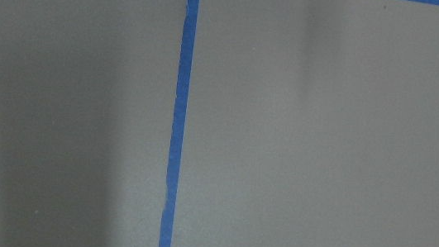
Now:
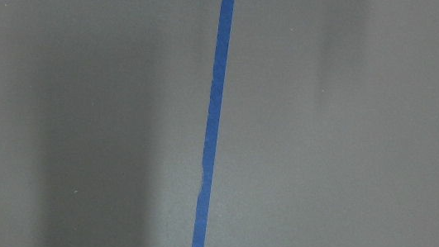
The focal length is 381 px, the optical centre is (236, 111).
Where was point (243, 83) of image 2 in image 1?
[206, 100]
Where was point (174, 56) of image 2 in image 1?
[136, 74]
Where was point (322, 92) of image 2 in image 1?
[283, 108]
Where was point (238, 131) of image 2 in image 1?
[202, 148]
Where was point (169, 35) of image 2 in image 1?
[131, 53]
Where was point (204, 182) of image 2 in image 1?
[168, 199]
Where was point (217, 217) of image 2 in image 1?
[181, 233]
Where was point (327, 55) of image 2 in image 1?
[288, 73]
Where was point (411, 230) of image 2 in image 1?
[369, 240]
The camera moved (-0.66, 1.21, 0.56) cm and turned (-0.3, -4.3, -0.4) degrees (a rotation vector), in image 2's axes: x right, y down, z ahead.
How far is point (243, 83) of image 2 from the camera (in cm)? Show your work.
In image 1: (206, 100)
Lens distortion: small
Without the rotation = (206, 100) rotated by (0.3, 4.3, 0.4) degrees = (235, 98)
Parallax in y = 98 - 83 = 15 px
Pixels from centre = 98 - 111 = -13 px
Depth = (focal length × move down - pixels from centre × move ahead) / parallax = (381 × 1.21 - (-13) × 0.56) / 15 = (461.01 - (-7.28)) / 15 = 468.29 / 15 = 31.2 cm
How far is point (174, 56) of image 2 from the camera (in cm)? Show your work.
In image 1: (136, 74)
Lens distortion: small
Without the rotation = (136, 74) rotated by (0.3, 4.3, 0.4) degrees = (166, 72)
Parallax in y = 72 - 56 = 16 px
Pixels from centre = 72 - 111 = -39 px
Depth = (focal length × move down - pixels from centre × move ahead) / parallax = (381 × 1.21 - (-39) × 0.56) / 16 = (461.01 - (-21.84)) / 16 = 482.85 / 16 = 30.2 cm
